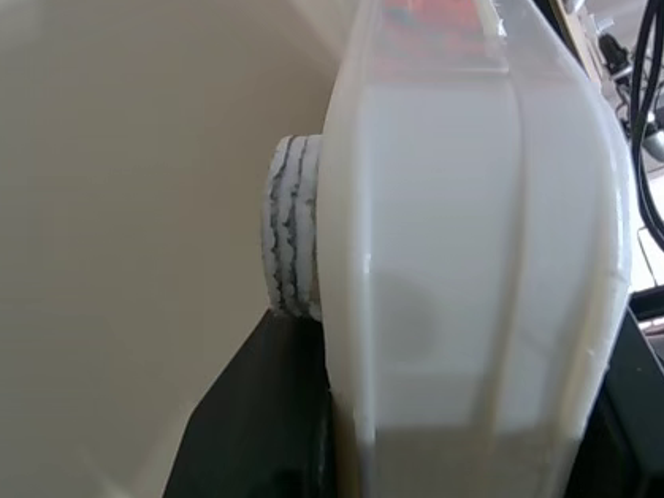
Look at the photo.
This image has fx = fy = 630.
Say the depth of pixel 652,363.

64 millimeters

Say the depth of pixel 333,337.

61 millimeters

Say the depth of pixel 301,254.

69 millimeters

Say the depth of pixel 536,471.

61 millimeters

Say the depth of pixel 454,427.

60 millimeters

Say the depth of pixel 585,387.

58 millimeters

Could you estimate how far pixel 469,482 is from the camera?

63 millimeters

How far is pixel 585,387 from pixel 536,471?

11 millimeters

